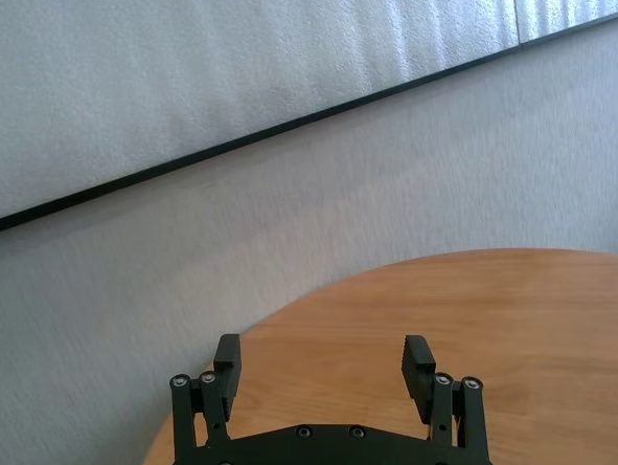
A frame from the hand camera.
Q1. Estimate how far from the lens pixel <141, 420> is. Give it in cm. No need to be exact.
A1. 50 centimeters.

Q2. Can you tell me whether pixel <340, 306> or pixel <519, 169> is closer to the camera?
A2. Pixel <340, 306>.

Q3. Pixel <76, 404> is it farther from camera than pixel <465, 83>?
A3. No.

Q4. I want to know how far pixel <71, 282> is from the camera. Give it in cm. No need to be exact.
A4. 44 centimeters.

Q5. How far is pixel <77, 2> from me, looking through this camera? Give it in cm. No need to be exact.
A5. 40 centimeters.

